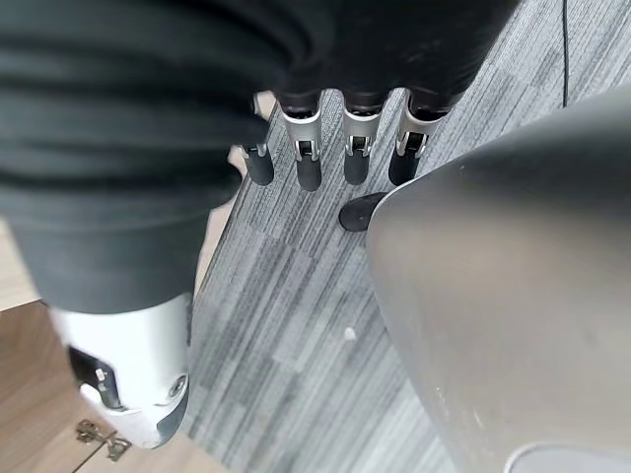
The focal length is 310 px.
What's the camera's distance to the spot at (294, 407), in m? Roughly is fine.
0.70 metres.

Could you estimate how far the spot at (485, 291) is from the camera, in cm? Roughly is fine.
10 centimetres.

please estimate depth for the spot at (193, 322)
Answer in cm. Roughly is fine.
67 centimetres.

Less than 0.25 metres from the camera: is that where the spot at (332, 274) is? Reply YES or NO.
NO.

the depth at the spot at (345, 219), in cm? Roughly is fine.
59 centimetres.

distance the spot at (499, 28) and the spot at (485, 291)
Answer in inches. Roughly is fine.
3 inches.

